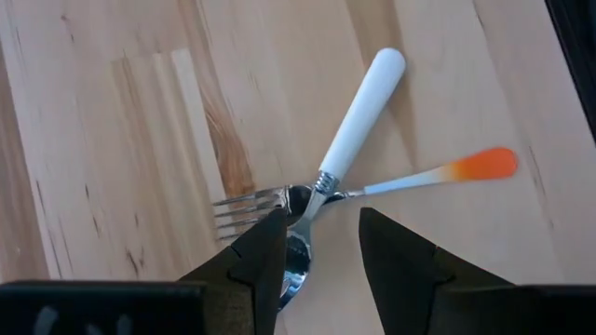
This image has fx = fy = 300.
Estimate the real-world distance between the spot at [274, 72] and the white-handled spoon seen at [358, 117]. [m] 0.051 meters
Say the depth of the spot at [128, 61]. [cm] 15.2 centimeters
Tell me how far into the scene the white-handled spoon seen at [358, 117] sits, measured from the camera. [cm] 15.6 centimeters
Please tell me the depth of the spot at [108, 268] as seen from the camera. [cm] 14.0 centimeters
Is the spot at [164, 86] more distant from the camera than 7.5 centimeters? yep
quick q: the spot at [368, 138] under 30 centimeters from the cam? yep
